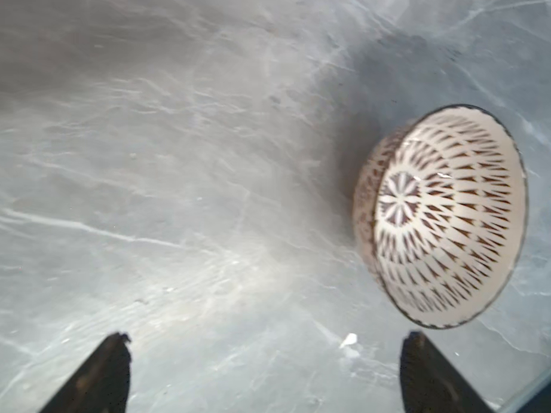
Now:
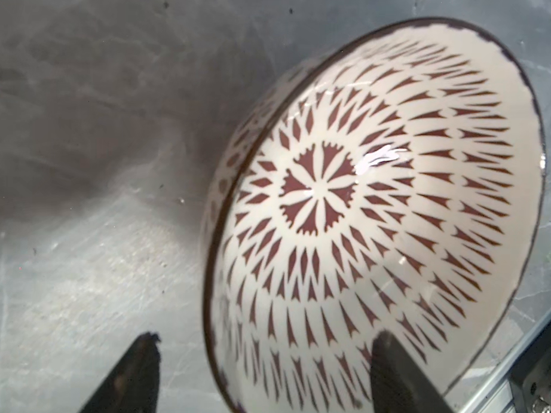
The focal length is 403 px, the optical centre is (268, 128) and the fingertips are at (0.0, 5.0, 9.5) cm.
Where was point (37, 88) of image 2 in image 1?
[284, 109]
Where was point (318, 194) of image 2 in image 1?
[399, 202]
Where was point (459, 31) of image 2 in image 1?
[484, 115]
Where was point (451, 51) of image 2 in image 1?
[481, 127]
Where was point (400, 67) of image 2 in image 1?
[453, 134]
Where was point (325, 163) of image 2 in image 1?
[405, 185]
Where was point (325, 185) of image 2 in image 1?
[403, 198]
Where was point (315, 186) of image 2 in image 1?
[398, 197]
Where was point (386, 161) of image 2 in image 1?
[438, 192]
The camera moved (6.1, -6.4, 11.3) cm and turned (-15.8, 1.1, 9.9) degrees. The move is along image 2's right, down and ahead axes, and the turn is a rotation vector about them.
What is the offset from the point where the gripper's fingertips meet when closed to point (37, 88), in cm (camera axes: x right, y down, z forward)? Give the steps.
Same point in image 1: (284, 109)
Lens distortion: small
With the camera's turn undone = (284, 109) rotated by (15.8, -1.1, -9.9) degrees = (263, -8)
Parallax in x = 263 - 37 = 226 px
Pixels from centre = 263 - 268 = -5 px
Depth = (focal length * move right - pixels from centre * move ahead) / parallax = (403 * 6.1 - (-5) * 11.3) / 226 = (2458.3 - (-56.5)) / 226 = 2514.8 / 226 = 11.1 cm
Right of the camera = (x - centre x) * depth / focal length = (37 - 268) * 11.1 / 403 = -6.4 cm
Down from the camera = (y - centre y) * depth / focal length = (88 - 128) * 11.1 / 403 = -1.1 cm
From the fingertips = (right, down, depth) - fingertips = (-6.4, -1.1, 11.1) - (0.0, 5.0, 9.5) = (-6.4, -6.1, 1.6) cm
Would the fingertips close on that exact spot? no
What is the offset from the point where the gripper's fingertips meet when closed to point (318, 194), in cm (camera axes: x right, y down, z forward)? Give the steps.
Same point in image 1: (399, 202)
Lens distortion: small
With the camera's turn undone = (399, 202) rotated by (15.8, -1.1, -9.9) degrees = (391, 68)
Parallax in y = 68 - 194 = -126 px
Pixels from centre = 68 - 128 = -60 px
Depth = (focal length * move down - pixels from centre * move ahead) / parallax = (403 * (-6.4) - (-60) * 11.3) / (-126) = (-2579.2 - (-678)) / (-126) = -1901.2 / (-126) = 15.1 cm
Right of the camera: about 1.9 cm
Down from the camera: about 2.3 cm
From the fingertips = (right, down, depth) - fingertips = (1.9, 2.3, 15.1) - (0.0, 5.0, 9.5) = (1.9, -2.7, 5.6) cm
Would the fingertips close on that exact spot? no
